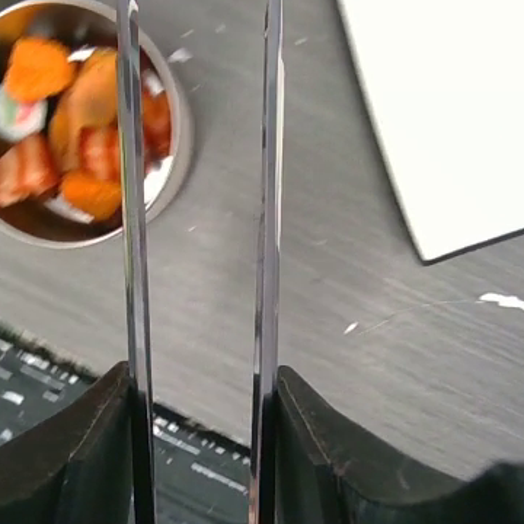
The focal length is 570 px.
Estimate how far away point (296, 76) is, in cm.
31.7
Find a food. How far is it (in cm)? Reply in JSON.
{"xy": [40, 72], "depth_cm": 28.0}
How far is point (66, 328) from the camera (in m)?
0.358
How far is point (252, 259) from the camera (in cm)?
33.9
